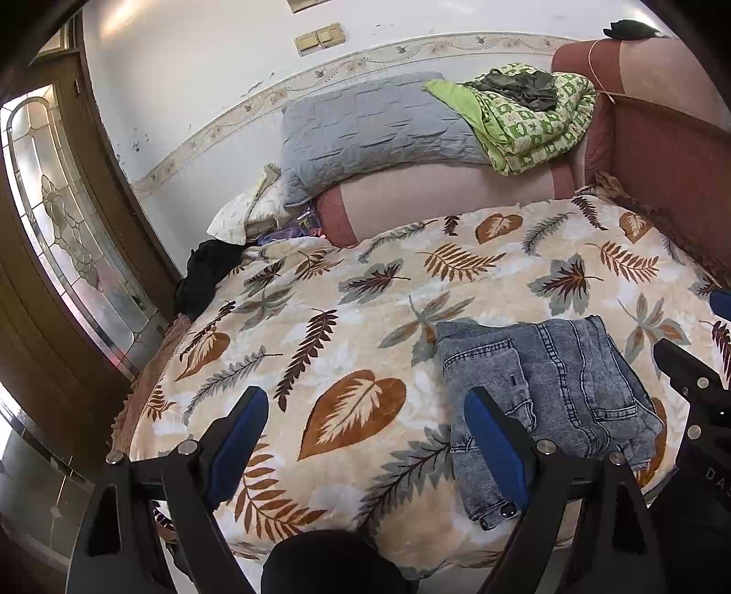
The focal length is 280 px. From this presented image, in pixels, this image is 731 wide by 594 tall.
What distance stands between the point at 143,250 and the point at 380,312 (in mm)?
1198

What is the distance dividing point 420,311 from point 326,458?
28.1cm

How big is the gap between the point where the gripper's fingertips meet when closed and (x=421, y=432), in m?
0.208

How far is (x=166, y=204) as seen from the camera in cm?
103.3

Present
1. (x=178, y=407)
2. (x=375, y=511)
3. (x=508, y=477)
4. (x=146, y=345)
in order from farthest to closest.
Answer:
(x=146, y=345)
(x=178, y=407)
(x=375, y=511)
(x=508, y=477)

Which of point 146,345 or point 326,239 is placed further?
point 146,345

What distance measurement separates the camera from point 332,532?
0.237 meters

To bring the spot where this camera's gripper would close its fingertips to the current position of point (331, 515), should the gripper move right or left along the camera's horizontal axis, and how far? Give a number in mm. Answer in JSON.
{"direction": "left", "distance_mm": 37}

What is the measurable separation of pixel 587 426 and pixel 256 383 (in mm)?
469

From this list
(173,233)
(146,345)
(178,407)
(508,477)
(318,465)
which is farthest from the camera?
(173,233)

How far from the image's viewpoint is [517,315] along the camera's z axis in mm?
389

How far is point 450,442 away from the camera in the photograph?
0.278 metres

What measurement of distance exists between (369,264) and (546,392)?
0.493 meters

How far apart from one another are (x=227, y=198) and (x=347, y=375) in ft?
3.362

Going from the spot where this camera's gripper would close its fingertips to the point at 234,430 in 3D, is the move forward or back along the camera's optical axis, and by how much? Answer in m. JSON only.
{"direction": "back", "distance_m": 0.045}

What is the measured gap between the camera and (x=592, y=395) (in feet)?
0.707

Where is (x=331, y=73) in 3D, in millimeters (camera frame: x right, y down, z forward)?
(-114, -845, 712)

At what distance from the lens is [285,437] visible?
13.55 inches

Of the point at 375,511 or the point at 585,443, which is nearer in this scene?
the point at 585,443

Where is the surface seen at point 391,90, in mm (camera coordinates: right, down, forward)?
(84, -686, 655)

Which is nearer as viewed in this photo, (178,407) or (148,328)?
(178,407)

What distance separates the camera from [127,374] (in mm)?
815

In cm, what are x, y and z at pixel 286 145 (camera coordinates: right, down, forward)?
(-24.0, -52.2, 72.9)

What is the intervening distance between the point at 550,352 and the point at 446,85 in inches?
30.62

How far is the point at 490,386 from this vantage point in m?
0.263

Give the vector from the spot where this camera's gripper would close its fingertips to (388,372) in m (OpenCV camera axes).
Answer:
(0.034, 0.048, 0.259)

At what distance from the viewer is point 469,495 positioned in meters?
0.203
